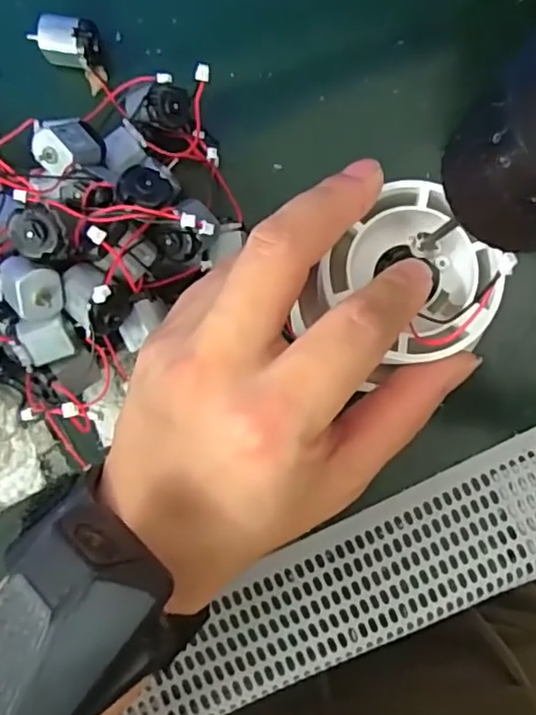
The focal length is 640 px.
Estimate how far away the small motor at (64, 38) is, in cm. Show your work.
Endpoints: (27, 37), (100, 37)
Real span ≈ 3.0 cm
Apparent span = 100 − 27 = 73 px
Depth = focal length × real span ÷ apparent span = 640 × 3.0 ÷ 73 = 26.3 cm
